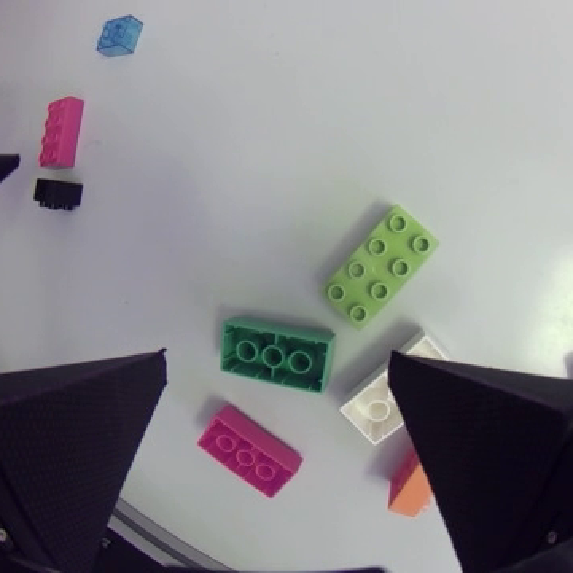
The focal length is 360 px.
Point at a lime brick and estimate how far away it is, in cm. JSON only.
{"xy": [381, 265], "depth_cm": 18.1}
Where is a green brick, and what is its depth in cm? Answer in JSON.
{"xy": [277, 350], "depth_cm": 20.8}
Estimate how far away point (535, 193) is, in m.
0.168
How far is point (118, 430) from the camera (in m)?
0.078
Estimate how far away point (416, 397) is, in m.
0.092
